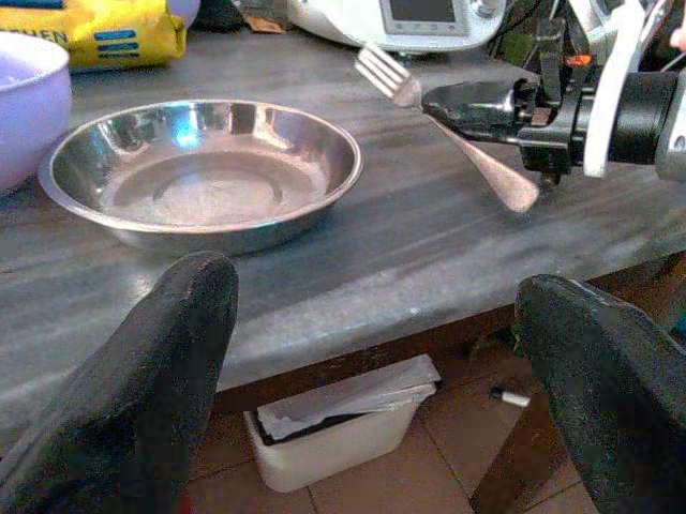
Operator: Report the depth value at the point at (x=293, y=363). [centimetres] Just the number.
Robot: 17.8
Operator: Is the point at (x=179, y=386) farther from the camera than the point at (x=341, y=27), or is it the other way around?
Robot: point at (x=341, y=27)
Operator: How far is the point at (x=334, y=256) from me, looking through this camera (centimetres)? Just the number.
Robot: 21.6
Operator: the point at (x=267, y=193) vs the point at (x=263, y=32), which is further away
Robot: point at (x=263, y=32)
Operator: From the camera, how far is the point at (x=372, y=191) (centimetres)? Just the number.
Robot: 26.9
